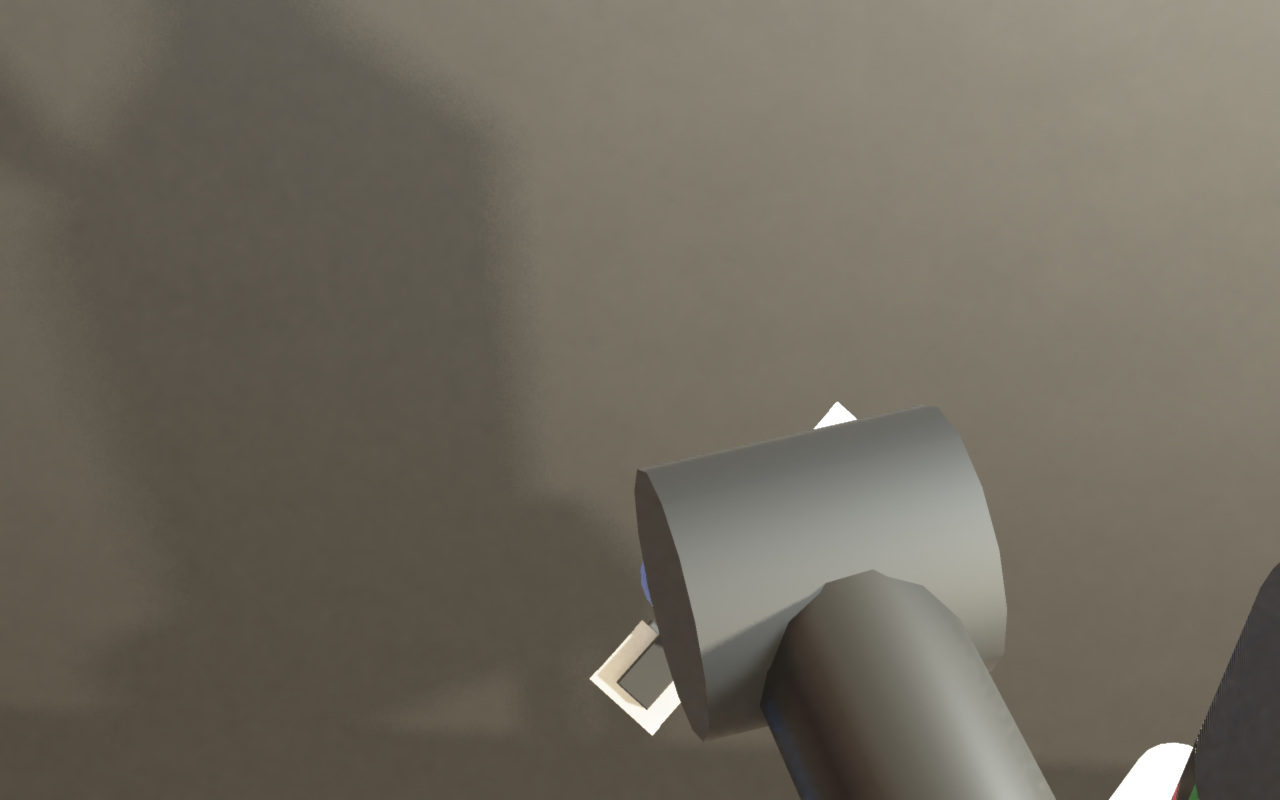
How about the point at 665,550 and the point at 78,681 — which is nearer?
the point at 665,550

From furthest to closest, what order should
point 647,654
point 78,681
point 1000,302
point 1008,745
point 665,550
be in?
point 78,681 > point 1000,302 > point 647,654 > point 665,550 > point 1008,745

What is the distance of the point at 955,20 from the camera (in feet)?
3.260

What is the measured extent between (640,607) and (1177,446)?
0.378 metres

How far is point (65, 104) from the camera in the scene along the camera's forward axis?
3.537 ft

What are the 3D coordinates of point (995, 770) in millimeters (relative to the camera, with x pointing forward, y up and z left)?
(407, -70, -67)

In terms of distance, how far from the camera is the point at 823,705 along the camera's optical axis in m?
0.422

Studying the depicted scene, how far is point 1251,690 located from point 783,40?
494 mm

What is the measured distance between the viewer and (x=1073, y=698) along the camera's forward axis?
1495mm

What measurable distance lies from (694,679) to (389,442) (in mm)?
866

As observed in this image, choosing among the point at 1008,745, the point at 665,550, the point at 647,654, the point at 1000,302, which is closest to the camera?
the point at 1008,745

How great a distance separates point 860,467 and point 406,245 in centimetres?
73.0

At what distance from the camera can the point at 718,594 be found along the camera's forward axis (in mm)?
432

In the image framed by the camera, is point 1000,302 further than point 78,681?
No

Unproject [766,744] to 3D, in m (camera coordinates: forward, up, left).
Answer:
(1.580, -0.252, -0.093)

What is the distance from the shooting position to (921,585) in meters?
0.438

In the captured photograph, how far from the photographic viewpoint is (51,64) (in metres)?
1.056

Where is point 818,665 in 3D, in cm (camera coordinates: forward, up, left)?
(42.6, -5.2, -3.5)

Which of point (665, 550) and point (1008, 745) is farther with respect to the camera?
point (665, 550)

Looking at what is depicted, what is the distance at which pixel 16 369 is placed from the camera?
126.3 cm

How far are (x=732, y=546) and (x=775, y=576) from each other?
11 mm

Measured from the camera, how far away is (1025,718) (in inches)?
59.95

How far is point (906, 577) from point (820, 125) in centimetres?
64.2
